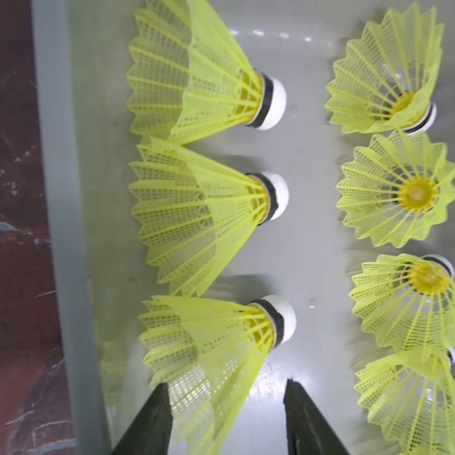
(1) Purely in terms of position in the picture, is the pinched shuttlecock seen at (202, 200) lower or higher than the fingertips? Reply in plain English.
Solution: The pinched shuttlecock seen at (202, 200) is higher in the picture.
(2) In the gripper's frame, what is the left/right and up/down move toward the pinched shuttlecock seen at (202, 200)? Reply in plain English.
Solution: The gripper is lined up with the pinched shuttlecock seen at (202, 200) once it moves 0.9 centimeters left and 5.6 centimeters up.
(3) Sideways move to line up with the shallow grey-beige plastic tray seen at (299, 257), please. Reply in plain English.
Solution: Lining my fingers up with the shallow grey-beige plastic tray seen at (299, 257) takes a sideways move of 4.6 centimeters right.
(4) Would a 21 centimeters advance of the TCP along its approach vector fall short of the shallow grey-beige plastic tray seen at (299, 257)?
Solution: no
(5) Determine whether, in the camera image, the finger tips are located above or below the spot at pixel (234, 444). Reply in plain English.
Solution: In the camera image, the finger tips are above the spot at pixel (234, 444).
